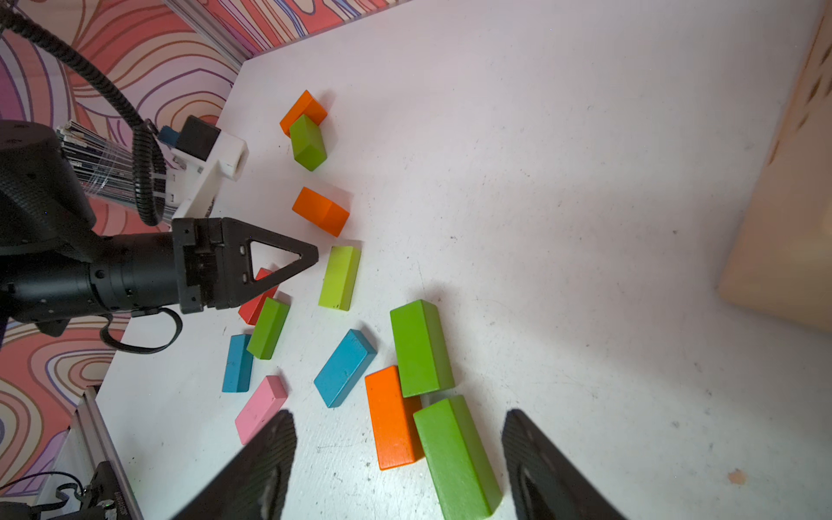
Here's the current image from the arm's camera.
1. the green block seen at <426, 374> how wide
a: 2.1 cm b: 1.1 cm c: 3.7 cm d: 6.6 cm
c
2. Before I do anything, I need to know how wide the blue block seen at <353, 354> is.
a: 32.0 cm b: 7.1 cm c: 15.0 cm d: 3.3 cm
d
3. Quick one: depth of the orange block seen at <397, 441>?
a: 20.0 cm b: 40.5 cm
a
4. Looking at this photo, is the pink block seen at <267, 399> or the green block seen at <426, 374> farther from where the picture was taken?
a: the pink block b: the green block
a
